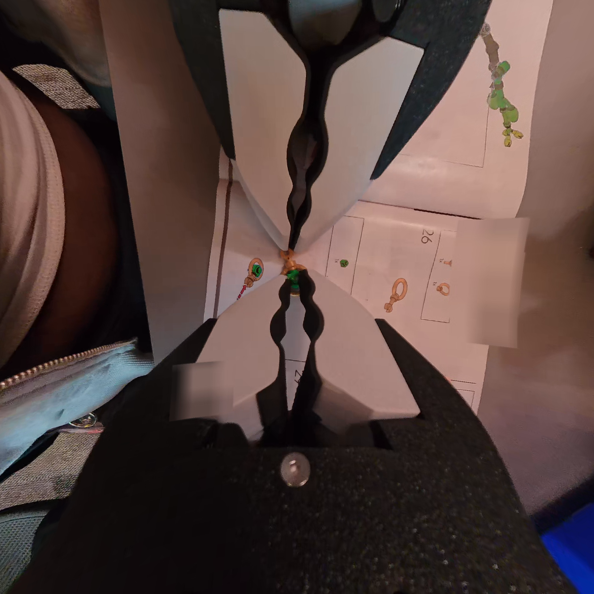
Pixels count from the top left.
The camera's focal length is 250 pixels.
**Question:** Depth of the spot at [157, 97] from the viewer in centimeters? Return JSON.
**Answer:** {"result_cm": 14.1}

**Question:** For this image, is the spot at [366, 376] less than 20 cm away from the camera? Return JSON.
**Answer:** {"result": true}

**Question:** Looking at this photo, what's the depth of the spot at [216, 302] in centimeters? Return JSON.
**Answer:** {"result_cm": 15.0}

**Question:** Which of the spot at [357, 92] and the spot at [499, 441] is the camera farther from? Return JSON.
**Answer:** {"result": "spot at [499, 441]"}

